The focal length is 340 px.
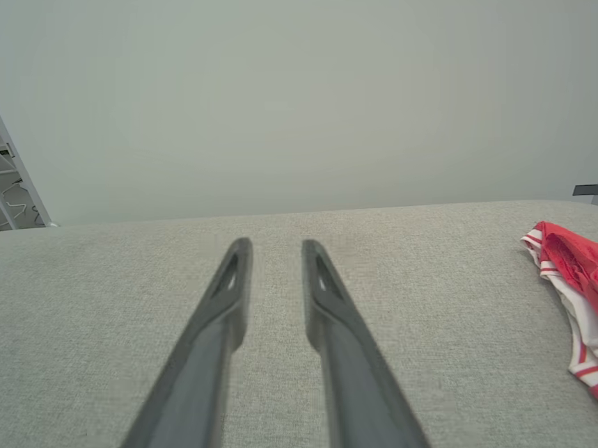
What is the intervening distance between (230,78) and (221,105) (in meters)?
0.053

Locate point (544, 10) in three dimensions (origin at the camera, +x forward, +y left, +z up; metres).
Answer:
(0.506, -0.353, 0.309)

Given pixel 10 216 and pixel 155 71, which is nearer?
pixel 155 71

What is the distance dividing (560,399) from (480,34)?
51.2 cm

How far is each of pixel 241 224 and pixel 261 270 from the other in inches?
5.00

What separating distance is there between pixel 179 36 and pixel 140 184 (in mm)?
326

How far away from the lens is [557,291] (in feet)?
1.001

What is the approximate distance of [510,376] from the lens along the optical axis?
238mm

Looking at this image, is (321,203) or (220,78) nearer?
(220,78)

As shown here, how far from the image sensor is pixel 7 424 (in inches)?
8.75

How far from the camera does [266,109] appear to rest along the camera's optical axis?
24.45 inches

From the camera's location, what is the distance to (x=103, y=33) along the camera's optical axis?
0.582m

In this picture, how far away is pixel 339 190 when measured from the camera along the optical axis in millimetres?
687

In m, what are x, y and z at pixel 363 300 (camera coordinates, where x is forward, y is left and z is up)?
(0.306, -0.055, -0.067)

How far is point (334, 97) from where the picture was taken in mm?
599

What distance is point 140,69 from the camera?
1.996ft

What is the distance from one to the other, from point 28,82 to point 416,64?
758 mm

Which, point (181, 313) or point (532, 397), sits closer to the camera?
point (532, 397)

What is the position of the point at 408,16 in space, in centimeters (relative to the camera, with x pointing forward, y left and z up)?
(52.7, -16.6, 31.6)

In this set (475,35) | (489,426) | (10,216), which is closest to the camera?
(489,426)

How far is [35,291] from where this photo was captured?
13.85 inches

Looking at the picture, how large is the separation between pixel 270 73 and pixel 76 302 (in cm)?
46.5

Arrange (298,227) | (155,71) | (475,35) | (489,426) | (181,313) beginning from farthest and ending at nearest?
(155,71) → (475,35) → (298,227) → (181,313) → (489,426)
